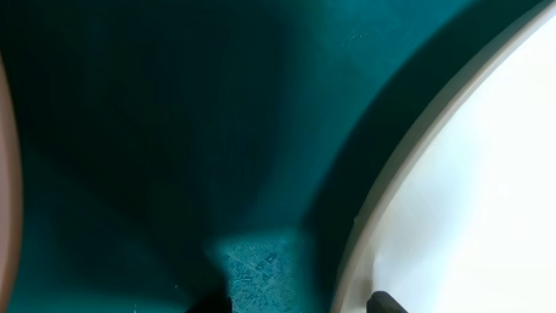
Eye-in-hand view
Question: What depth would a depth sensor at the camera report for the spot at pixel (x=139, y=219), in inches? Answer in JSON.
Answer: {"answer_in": 3.4}

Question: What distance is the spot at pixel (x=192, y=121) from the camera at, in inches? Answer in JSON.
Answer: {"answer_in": 3.2}

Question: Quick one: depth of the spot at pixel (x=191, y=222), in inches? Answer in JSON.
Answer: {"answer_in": 3.5}

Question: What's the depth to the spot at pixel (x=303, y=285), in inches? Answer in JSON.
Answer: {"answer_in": 3.7}

